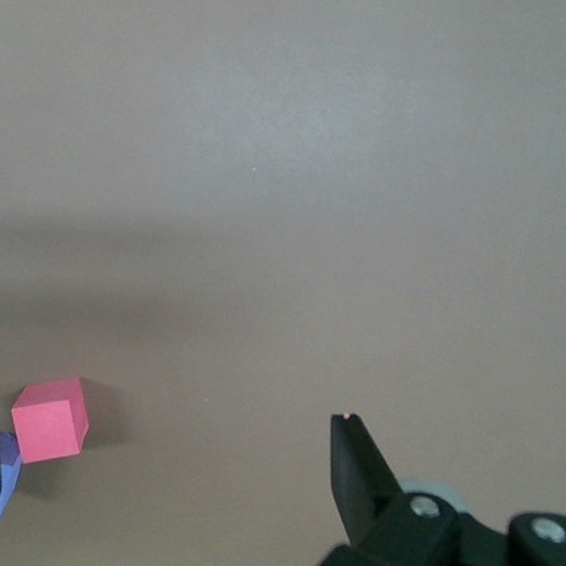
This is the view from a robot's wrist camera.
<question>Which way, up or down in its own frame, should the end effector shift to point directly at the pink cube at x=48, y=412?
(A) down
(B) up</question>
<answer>A</answer>
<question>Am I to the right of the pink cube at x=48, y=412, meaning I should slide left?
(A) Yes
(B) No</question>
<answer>A</answer>
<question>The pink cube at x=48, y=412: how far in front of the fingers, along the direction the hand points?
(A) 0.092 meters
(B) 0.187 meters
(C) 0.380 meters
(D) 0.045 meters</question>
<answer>C</answer>
